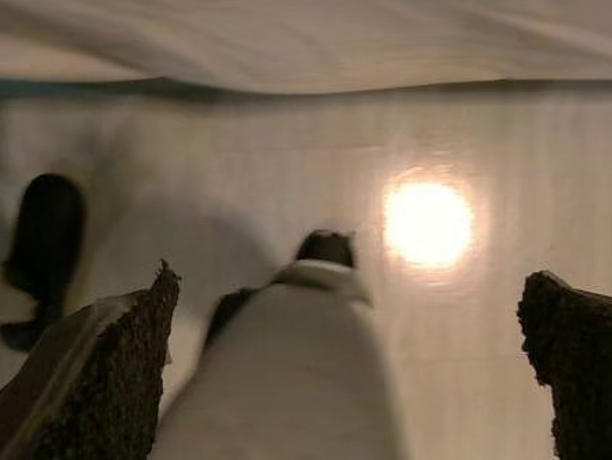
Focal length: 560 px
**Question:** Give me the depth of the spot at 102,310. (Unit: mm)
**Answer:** The depth is 86mm.

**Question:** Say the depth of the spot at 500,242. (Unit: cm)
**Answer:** The depth is 62.5cm.

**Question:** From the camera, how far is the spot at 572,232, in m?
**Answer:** 0.625m, roughly.

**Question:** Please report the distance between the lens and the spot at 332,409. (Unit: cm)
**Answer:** 13.8cm, roughly.

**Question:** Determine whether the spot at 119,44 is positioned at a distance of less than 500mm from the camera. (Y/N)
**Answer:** Y

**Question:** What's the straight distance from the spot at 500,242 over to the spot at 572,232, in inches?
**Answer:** Just about 3.2in.

